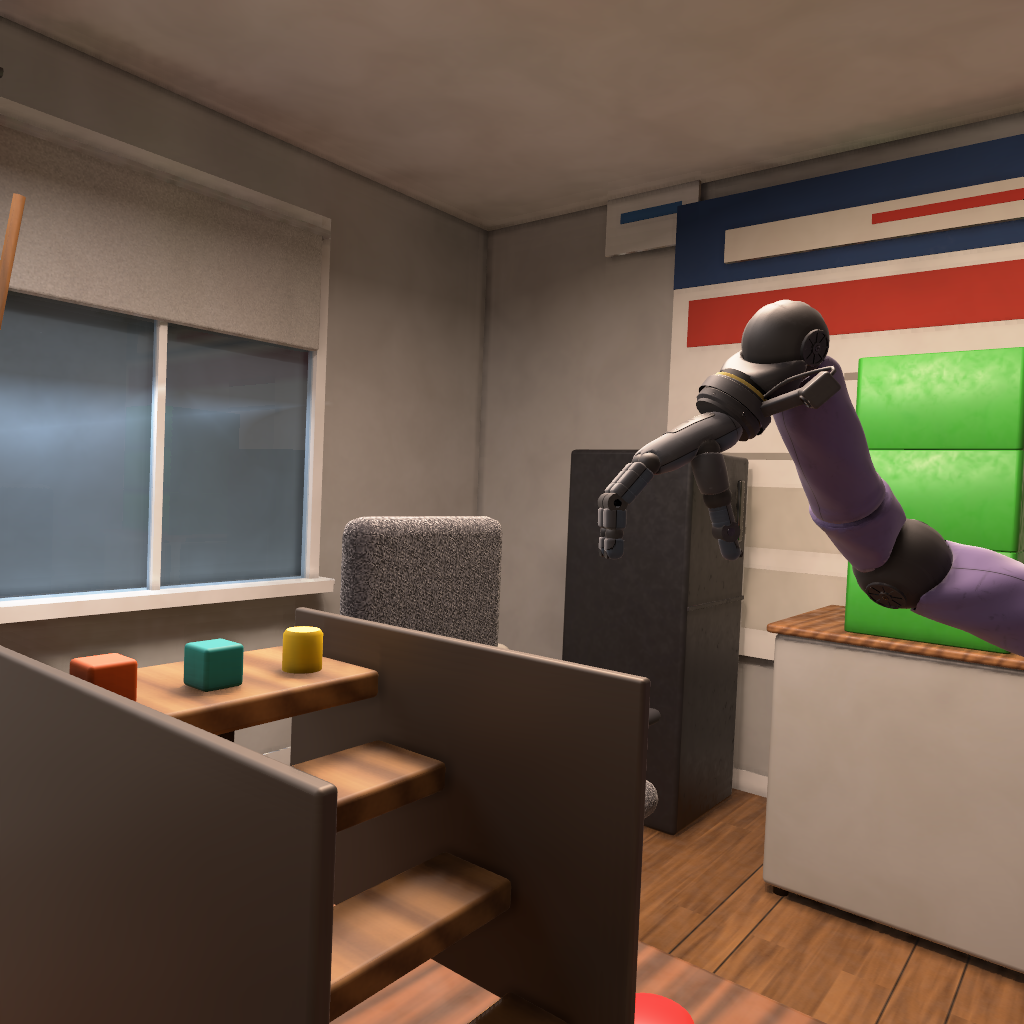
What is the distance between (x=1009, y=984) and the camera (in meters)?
2.105

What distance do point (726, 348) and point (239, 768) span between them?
340.2cm

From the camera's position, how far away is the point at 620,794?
0.459m

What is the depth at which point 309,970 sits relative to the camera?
272mm

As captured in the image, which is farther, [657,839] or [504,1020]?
[657,839]

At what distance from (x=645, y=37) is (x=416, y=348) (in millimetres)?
1883

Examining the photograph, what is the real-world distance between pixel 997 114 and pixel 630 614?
2.253 metres

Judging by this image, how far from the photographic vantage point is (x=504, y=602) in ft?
13.986

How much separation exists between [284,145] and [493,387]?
5.197ft

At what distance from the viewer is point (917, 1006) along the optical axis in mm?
1997

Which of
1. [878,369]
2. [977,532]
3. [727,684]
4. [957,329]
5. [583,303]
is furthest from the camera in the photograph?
[583,303]

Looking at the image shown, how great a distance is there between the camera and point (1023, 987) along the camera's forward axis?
6.873 feet

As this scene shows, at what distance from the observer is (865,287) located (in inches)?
120.96

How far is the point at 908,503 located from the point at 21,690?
235.4 centimetres

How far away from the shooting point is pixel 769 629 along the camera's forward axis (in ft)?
8.209

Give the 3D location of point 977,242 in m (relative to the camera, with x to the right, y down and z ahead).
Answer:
(1.689, -0.978, 2.836)

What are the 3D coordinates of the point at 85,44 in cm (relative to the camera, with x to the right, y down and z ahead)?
(-142.6, -156.3, 261.3)

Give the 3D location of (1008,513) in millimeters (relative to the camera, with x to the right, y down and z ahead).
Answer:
(1359, 4, 2139)

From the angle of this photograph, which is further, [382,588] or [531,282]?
[531,282]

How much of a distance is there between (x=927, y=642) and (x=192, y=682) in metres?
2.270

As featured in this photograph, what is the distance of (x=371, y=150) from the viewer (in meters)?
3.352

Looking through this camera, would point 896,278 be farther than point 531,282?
No

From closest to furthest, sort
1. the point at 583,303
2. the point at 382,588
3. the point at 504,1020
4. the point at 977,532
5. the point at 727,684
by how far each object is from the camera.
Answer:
the point at 504,1020, the point at 382,588, the point at 977,532, the point at 727,684, the point at 583,303
